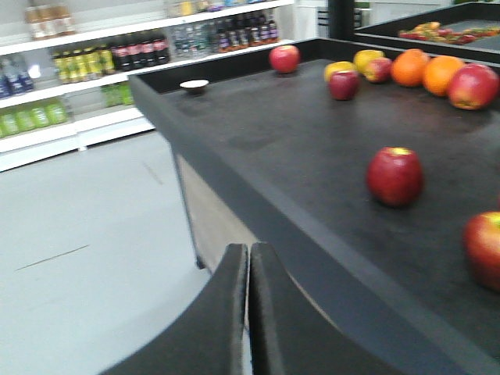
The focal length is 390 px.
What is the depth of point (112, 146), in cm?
277.2
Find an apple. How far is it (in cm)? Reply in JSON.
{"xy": [394, 175], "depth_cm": 54.1}
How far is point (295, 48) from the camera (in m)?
1.295
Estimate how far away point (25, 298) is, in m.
1.506
